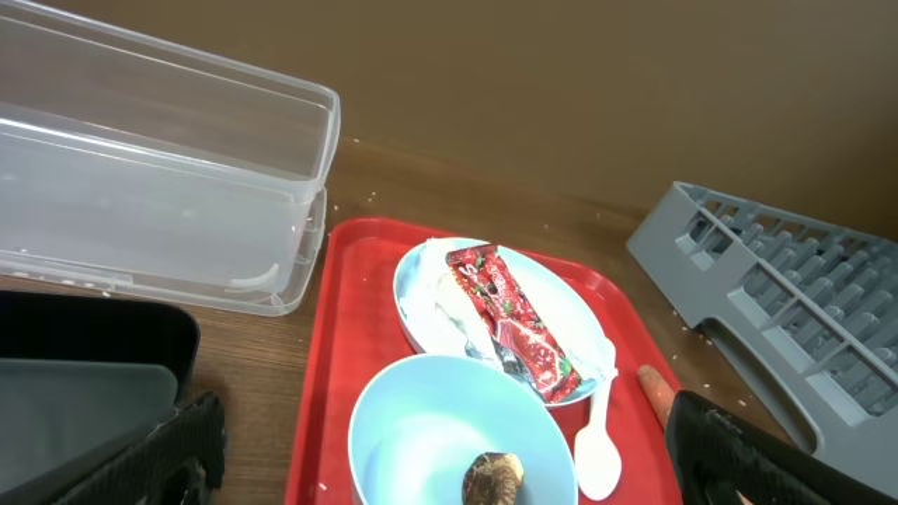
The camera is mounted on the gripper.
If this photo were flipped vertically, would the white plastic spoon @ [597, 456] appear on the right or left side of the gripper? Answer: right
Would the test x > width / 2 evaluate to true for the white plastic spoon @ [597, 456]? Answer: yes
